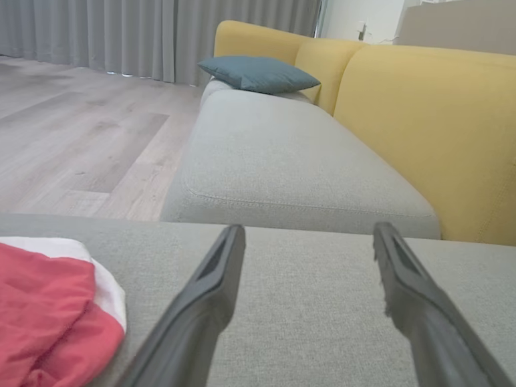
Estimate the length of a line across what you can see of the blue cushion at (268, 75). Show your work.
Physical size ≈ 64.4 cm
Edge pixels: (199, 65), (319, 83)
Apparent size = √((319 - 199)² + (83 - 65)²) = 121 px
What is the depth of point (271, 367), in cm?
23.5
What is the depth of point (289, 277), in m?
0.332
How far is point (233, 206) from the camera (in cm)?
56.6
